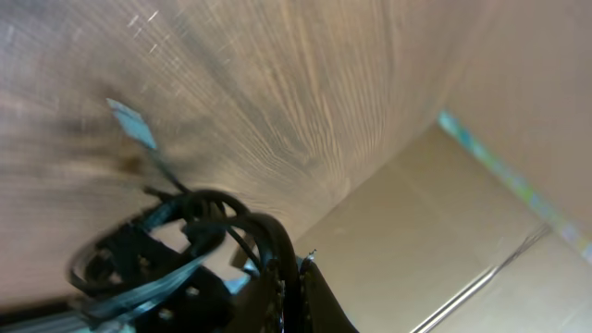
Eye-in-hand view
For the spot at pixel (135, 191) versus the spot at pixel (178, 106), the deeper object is the spot at pixel (135, 191).
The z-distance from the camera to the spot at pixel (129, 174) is 25 cm.
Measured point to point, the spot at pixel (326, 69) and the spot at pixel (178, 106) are 17 cm apart.
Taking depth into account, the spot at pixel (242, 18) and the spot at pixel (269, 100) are 10 cm apart.
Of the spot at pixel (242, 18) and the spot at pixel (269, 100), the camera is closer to the spot at pixel (242, 18).
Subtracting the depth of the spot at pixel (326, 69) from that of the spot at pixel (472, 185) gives 61 cm.
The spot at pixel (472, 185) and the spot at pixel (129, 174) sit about 97 cm from each other.
